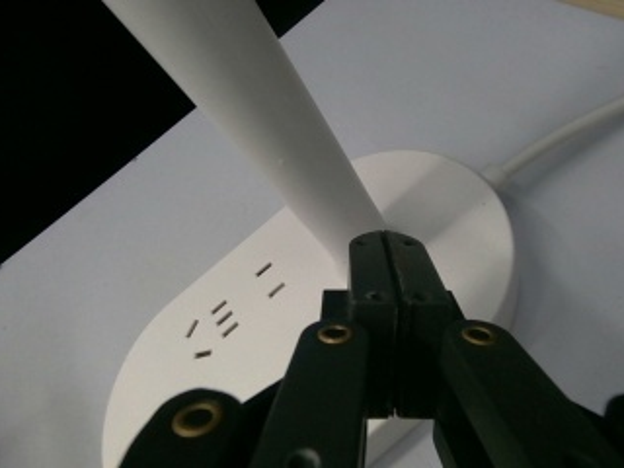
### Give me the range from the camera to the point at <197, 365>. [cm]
17.0

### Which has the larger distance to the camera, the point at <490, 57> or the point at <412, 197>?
point at <490, 57>

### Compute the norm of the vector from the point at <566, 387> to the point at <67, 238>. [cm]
31.7

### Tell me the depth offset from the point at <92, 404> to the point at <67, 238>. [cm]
8.8

